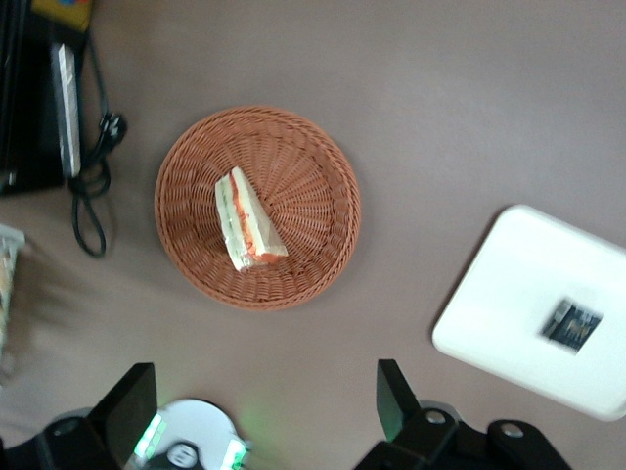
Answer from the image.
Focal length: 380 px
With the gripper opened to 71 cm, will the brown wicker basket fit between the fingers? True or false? True.
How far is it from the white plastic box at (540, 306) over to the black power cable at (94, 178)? Roughly 74.0 cm.
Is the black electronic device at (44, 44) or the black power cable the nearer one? The black electronic device.
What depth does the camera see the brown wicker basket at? Roughly 56.1 cm.
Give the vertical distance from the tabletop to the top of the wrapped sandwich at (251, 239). Roughly 12.9 cm.
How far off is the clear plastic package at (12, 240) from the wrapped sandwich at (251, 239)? Roughly 42.7 cm.
